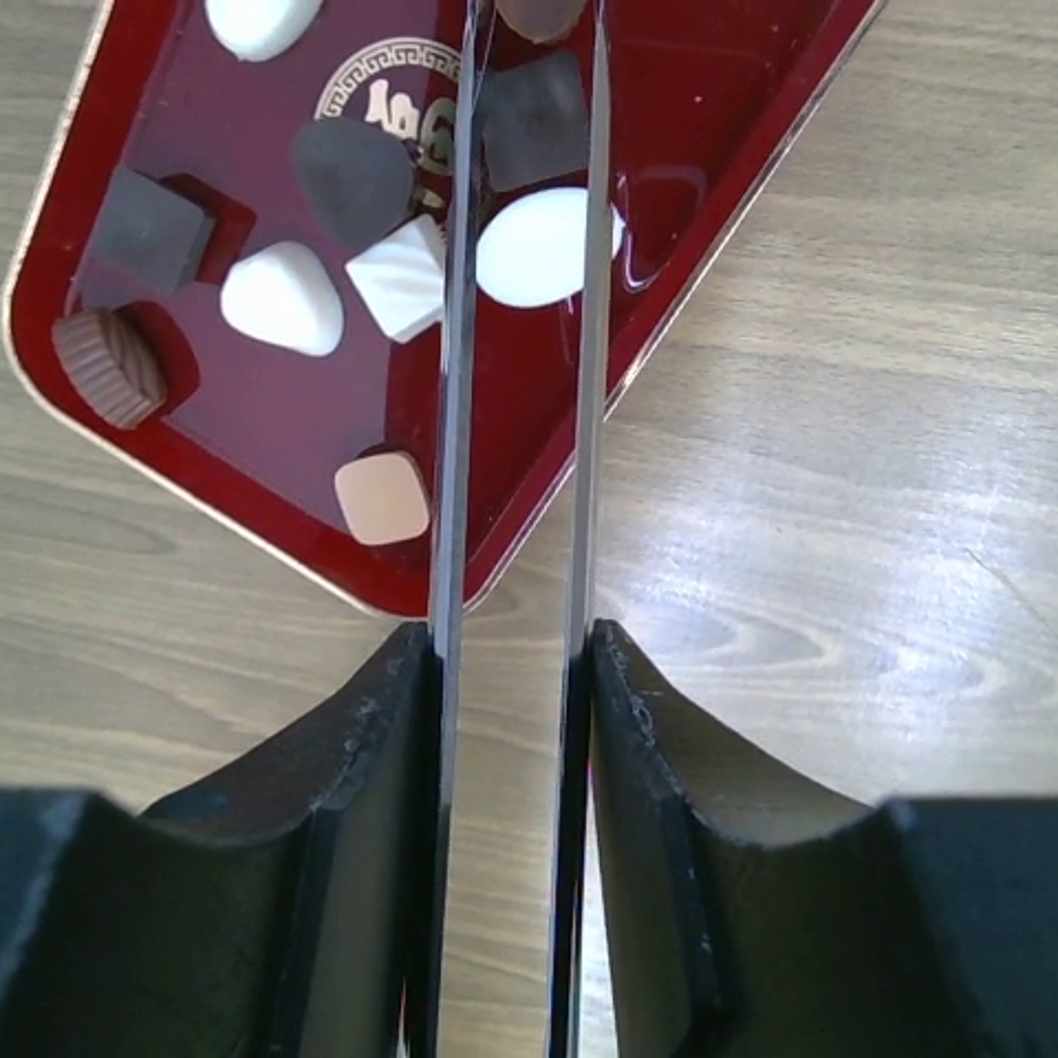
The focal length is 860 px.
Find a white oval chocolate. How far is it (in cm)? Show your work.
Location: (534, 243)
Edge pixels: (532, 195), (532, 307)
Size in pixels = 307 - 195 = 112 px
Physical size ~ 2.8 cm
Depth = focal length * physical size / size in pixels = 860 * 2.8 / 112 = 21.5 cm
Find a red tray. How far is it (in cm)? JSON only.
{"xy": [247, 419], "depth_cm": 27.2}
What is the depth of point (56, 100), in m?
0.250
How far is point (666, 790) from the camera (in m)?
0.078
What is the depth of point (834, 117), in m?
0.222
